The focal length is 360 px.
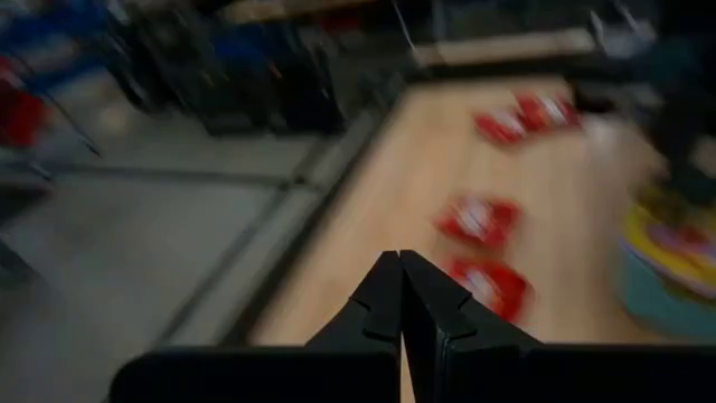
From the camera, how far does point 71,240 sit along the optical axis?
217.6 cm

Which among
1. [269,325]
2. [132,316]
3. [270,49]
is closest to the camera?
[269,325]

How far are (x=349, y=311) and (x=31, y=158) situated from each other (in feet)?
14.58

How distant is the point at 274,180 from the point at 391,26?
144.3 cm

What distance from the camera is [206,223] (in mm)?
1960

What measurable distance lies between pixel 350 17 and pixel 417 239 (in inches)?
131.16

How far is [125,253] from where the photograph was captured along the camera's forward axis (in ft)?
6.33

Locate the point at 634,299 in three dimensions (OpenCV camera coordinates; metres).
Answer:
(0.173, 0.060, 0.226)

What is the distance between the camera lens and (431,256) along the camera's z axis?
32.0cm

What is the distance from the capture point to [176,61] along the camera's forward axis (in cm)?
317.1

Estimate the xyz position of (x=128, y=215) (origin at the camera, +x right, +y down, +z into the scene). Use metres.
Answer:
(-1.447, 0.067, 2.238)

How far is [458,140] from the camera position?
1.504 ft

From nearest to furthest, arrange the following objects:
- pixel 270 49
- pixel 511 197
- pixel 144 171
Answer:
pixel 511 197 < pixel 144 171 < pixel 270 49

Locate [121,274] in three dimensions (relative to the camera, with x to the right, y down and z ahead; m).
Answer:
(-1.191, 0.349, 1.788)

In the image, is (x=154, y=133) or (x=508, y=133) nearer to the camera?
(x=508, y=133)

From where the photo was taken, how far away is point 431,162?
0.43 m

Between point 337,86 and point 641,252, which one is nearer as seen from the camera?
point 641,252

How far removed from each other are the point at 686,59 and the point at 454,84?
39.1 cm

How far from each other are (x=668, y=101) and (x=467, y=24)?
128.85 inches

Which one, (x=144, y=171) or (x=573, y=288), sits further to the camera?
(x=144, y=171)

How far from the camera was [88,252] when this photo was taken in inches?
79.44

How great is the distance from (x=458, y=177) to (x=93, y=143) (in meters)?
3.97

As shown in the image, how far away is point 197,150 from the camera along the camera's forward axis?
2746mm
